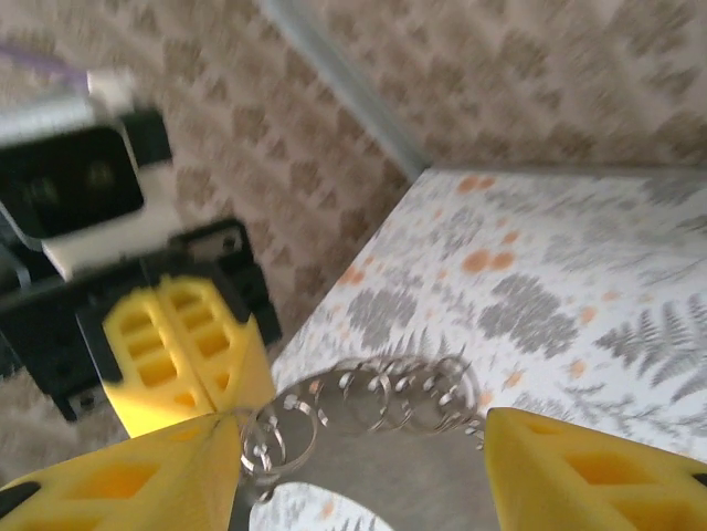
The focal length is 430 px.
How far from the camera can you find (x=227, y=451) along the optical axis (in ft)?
0.28

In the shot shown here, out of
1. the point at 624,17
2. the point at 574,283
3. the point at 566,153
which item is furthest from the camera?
the point at 566,153

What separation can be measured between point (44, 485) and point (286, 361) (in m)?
0.71

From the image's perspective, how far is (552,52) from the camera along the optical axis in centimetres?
47.0

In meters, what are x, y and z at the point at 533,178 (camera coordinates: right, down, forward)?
(0.250, -0.122, 0.609)

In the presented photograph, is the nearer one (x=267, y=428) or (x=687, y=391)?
(x=267, y=428)

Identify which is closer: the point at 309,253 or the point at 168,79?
the point at 168,79

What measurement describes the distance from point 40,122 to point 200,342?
0.08 m

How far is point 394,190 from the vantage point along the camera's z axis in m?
0.90

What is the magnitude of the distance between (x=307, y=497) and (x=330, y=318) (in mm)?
294

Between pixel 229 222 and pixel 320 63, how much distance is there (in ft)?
2.14

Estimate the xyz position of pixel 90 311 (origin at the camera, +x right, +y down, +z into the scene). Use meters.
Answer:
(-0.093, 0.016, 0.149)

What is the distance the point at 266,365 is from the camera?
0.16 m

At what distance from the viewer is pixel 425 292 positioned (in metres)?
0.61

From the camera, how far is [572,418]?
374mm

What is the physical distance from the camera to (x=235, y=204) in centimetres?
75.9

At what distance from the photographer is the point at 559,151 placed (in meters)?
0.59

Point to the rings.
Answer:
[365,403]
